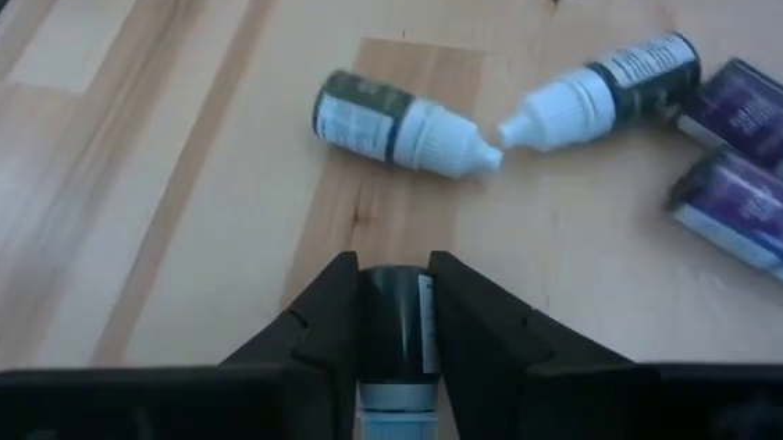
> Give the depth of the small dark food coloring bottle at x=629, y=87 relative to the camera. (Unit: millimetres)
105 millimetres
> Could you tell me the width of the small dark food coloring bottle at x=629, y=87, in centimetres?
1.8 centimetres
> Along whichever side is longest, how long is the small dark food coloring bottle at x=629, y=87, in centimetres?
4.8 centimetres
